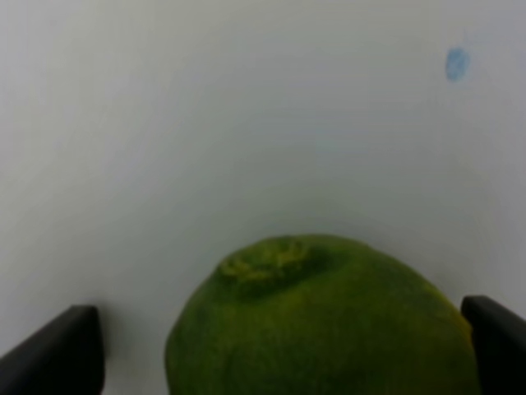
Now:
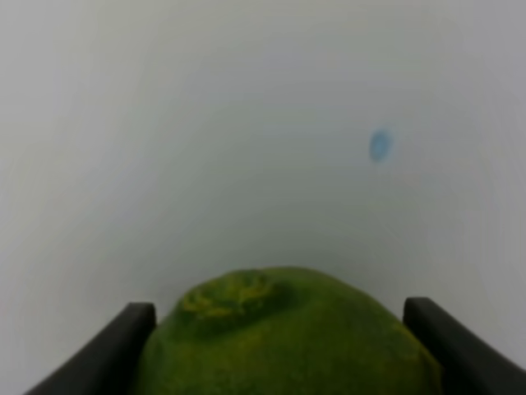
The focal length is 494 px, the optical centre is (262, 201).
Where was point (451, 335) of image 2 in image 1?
on the gripper
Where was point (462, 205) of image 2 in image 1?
out of view
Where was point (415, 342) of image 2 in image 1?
on the gripper
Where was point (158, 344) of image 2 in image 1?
on the gripper
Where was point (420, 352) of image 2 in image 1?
on the gripper
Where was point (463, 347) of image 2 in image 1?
on the gripper
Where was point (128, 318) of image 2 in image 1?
on the gripper
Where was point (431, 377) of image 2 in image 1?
on the gripper
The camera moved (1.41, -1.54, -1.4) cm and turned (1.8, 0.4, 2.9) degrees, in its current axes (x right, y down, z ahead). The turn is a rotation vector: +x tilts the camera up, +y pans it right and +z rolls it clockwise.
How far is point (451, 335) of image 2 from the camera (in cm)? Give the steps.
Match in image 1: it moves with the camera, so can't triangulate
Depth ≈ 9.6 cm
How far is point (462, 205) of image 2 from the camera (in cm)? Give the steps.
Match in image 1: out of view, so can't triangulate
Depth ≈ 16.8 cm
